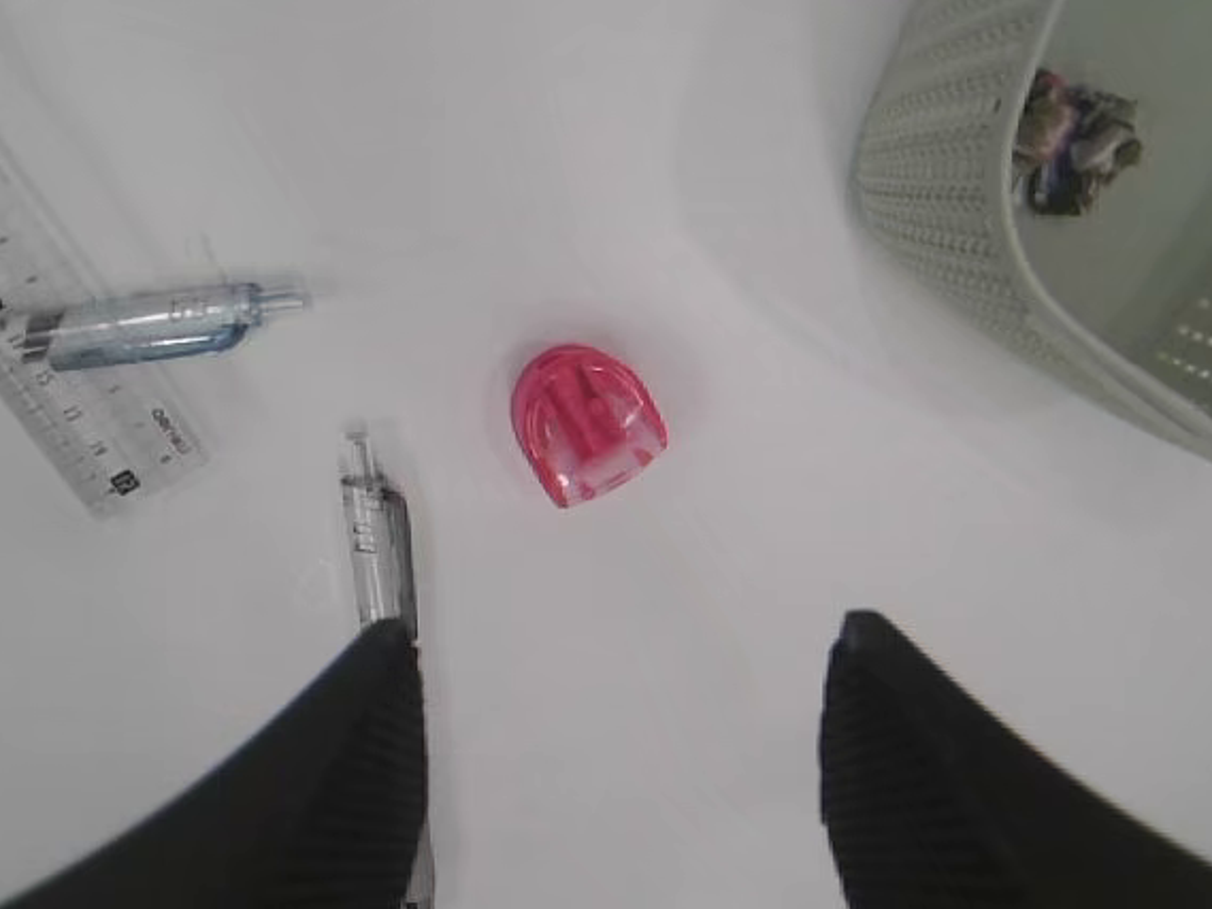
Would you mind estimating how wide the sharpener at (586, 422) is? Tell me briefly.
3.7 centimetres
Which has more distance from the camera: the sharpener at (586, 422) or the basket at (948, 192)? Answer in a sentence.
The sharpener lies farther out.
